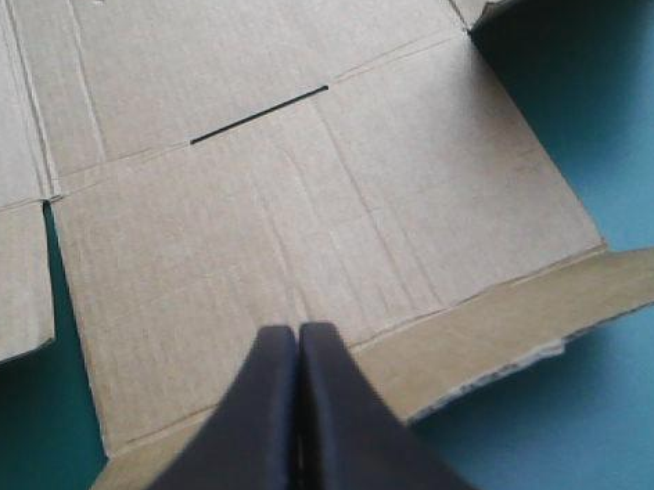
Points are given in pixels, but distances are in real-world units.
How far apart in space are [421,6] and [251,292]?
0.141 meters

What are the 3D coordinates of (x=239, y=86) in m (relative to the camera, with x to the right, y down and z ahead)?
(-0.037, -0.066, 0.280)

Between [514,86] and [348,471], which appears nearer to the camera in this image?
[348,471]

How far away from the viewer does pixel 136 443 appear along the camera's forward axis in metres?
0.228

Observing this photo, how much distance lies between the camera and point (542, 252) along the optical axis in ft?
0.783

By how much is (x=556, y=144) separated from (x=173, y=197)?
14.4 centimetres

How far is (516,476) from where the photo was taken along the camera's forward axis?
213 mm

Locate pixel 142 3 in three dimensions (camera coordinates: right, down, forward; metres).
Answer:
(-0.084, -0.110, 0.302)

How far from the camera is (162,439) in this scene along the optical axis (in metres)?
0.227

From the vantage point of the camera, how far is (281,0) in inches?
11.60

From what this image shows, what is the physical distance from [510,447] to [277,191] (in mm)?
117

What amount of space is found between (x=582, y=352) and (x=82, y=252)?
17.8cm

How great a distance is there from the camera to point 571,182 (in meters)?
0.247

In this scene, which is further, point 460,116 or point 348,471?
point 460,116

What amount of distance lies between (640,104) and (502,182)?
5.9 centimetres

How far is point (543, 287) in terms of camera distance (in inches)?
8.60

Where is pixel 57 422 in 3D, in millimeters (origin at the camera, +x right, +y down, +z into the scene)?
(-91, 60, 233)

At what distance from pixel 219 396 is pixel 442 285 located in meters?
0.084

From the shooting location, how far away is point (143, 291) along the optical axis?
0.248 m

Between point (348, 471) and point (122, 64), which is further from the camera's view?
point (122, 64)

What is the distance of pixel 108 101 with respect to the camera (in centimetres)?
28.3
